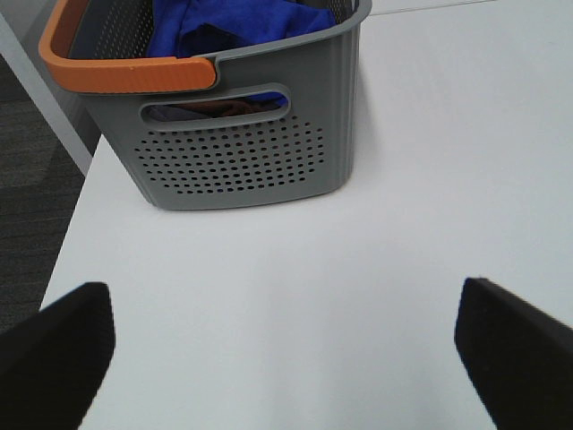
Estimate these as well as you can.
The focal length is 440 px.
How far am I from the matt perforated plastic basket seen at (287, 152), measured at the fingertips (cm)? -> 29.2 cm
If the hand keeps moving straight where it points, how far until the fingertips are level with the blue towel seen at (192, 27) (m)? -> 0.388 m
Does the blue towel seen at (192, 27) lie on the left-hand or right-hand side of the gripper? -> left
